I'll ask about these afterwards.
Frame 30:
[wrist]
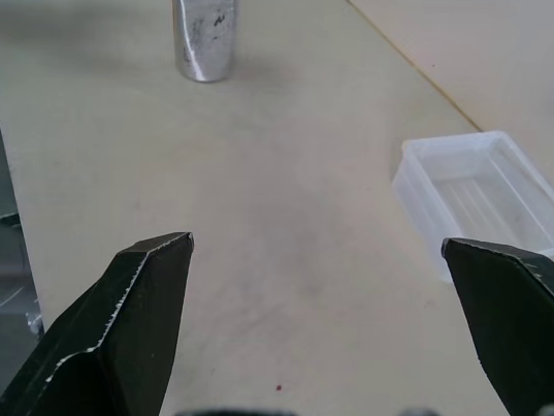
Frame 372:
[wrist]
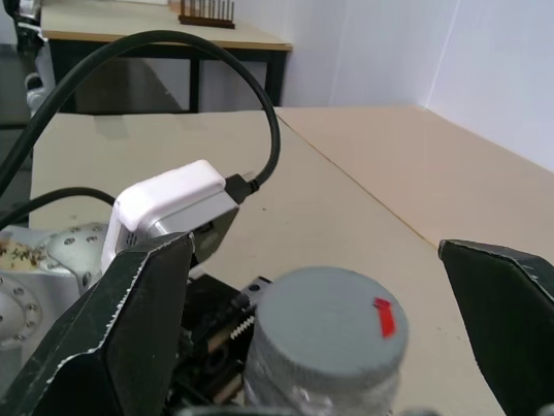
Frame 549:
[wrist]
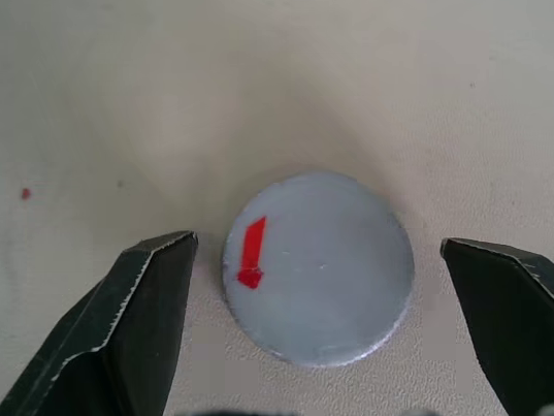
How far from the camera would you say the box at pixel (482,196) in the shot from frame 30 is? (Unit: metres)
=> Maybe 0.335 metres.
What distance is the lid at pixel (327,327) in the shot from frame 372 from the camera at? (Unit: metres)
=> The depth is 0.124 metres.
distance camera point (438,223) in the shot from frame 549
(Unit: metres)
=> About 0.115 metres.
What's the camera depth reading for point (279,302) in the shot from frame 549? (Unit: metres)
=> It's about 0.095 metres away.
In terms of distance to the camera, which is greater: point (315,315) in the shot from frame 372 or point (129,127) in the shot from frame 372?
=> The farther one is point (129,127) in the shot from frame 372.
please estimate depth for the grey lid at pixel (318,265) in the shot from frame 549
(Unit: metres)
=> 0.100 metres, roughly.
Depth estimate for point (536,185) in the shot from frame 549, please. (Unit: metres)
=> It's 0.123 metres away.
